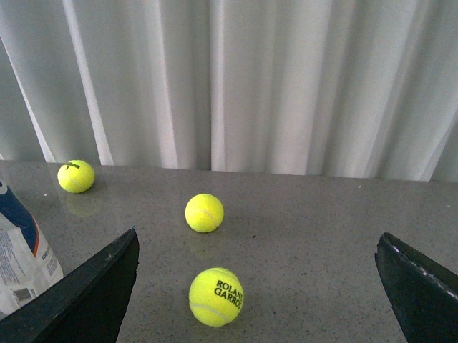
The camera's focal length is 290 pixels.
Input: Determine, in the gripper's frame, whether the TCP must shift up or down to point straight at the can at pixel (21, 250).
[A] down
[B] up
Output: [A]
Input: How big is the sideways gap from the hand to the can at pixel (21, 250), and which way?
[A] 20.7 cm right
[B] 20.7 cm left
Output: [B]
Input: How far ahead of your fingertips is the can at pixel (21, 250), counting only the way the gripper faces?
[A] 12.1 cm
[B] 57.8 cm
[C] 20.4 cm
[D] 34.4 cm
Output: [A]
